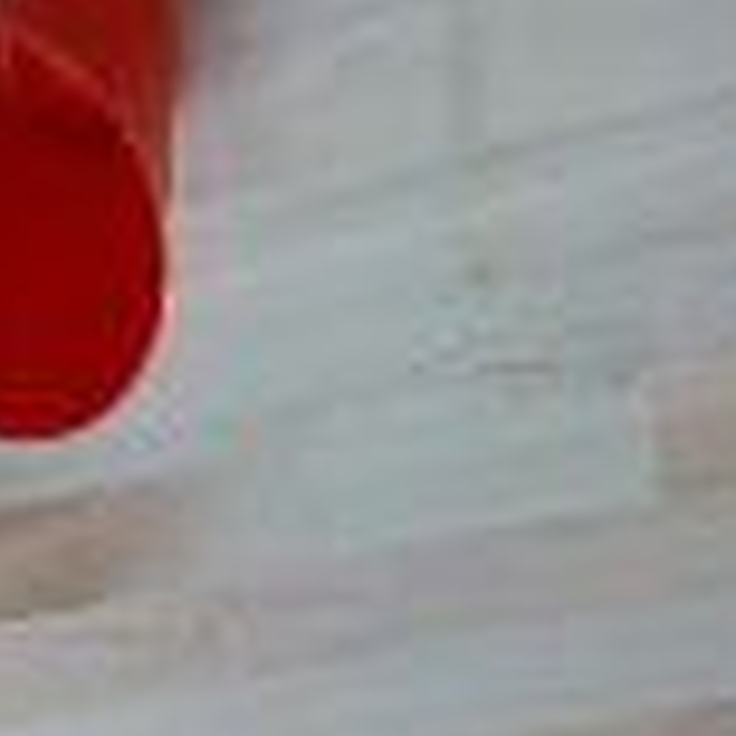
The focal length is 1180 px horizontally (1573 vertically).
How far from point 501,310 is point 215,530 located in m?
0.107

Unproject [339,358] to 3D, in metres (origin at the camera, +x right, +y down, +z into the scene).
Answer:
(-0.009, -0.002, 0.356)

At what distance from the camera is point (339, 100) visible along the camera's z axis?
1.064 feet

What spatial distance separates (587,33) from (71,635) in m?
0.223

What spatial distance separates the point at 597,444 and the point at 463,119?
0.302ft

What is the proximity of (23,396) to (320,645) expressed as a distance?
15.3 centimetres

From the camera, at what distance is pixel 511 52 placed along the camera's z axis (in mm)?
318

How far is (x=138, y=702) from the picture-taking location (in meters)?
0.410

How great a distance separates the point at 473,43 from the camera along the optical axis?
0.317 meters

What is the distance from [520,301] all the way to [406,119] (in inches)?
2.17

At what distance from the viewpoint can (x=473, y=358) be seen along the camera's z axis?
0.355 metres

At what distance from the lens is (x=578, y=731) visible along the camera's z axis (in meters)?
0.411

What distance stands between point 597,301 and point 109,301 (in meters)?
0.144

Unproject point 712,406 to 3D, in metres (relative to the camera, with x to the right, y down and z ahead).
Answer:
(0.105, 0.009, 0.360)

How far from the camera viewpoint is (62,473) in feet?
1.226

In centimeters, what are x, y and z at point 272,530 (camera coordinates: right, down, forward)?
(-3.0, 3.9, 38.1)

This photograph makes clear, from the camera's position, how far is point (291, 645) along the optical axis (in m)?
0.399

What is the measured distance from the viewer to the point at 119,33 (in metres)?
0.266
